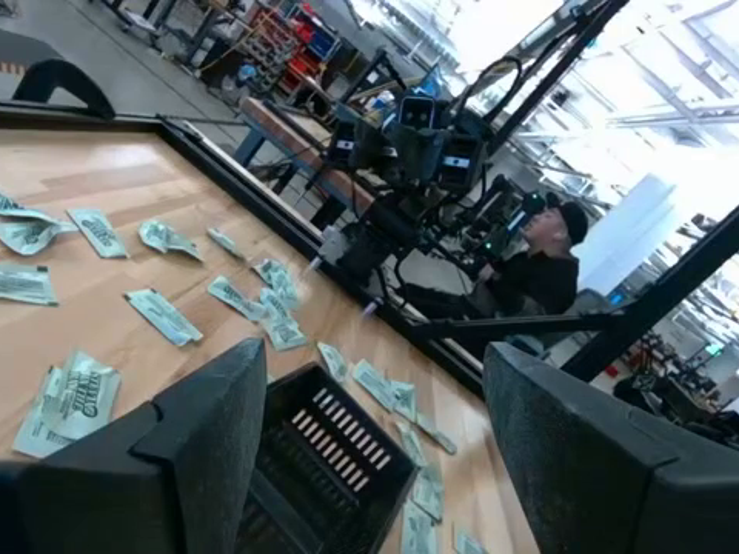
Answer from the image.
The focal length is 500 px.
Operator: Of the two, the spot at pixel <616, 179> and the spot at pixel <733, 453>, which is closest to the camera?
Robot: the spot at pixel <733, 453>
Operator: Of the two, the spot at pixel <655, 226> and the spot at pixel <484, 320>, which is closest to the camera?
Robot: the spot at pixel <484, 320>
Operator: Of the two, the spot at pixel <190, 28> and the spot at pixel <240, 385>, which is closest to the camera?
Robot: the spot at pixel <240, 385>
